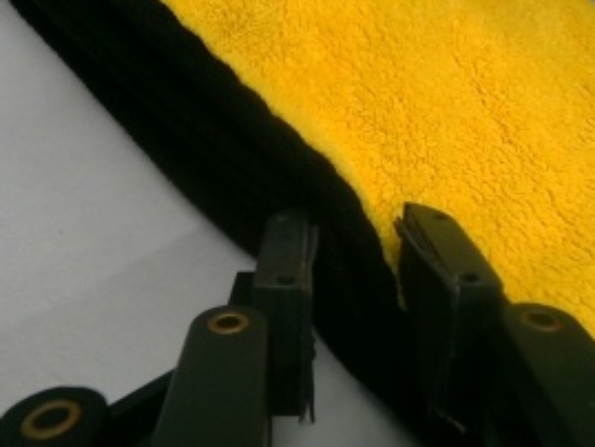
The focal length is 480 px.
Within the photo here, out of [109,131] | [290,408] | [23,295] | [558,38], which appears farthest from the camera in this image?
[558,38]

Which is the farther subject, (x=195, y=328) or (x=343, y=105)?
(x=343, y=105)

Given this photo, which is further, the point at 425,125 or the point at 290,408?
the point at 425,125

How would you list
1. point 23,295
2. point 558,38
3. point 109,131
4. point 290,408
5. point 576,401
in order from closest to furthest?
1. point 576,401
2. point 290,408
3. point 23,295
4. point 109,131
5. point 558,38

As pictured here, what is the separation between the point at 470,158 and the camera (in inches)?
4.20

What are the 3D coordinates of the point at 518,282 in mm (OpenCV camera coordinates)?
(44, 12, 94)

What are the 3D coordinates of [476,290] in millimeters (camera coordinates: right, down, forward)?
(26, 10, 70)

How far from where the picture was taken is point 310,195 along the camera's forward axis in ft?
0.305

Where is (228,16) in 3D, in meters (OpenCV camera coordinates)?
(-0.016, -0.049, 0.114)

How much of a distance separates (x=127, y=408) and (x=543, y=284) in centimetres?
7.8

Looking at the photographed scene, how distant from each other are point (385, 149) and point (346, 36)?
0.036 m

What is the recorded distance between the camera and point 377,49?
120 millimetres

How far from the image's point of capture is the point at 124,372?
9.7 centimetres

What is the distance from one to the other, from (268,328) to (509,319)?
1.33 inches

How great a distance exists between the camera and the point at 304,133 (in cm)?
9.8

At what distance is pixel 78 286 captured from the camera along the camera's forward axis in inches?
4.07

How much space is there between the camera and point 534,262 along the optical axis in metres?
0.096

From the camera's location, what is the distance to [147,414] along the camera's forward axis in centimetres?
6.3

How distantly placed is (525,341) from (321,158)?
50 mm

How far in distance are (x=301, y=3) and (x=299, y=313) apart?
87 mm

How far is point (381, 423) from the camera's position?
9.8 centimetres

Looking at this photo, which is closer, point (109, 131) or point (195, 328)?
point (195, 328)

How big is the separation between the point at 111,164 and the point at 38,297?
3.5cm
